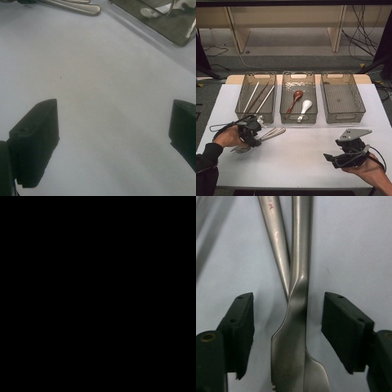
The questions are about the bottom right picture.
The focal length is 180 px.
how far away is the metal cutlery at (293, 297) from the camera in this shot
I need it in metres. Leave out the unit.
0.104

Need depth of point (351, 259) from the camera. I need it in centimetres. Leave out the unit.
11.2

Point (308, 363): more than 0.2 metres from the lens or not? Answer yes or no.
no

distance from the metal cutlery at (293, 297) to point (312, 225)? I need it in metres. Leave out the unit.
0.045

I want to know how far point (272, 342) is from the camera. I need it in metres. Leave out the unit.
0.104

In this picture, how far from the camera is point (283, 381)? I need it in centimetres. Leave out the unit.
10.6

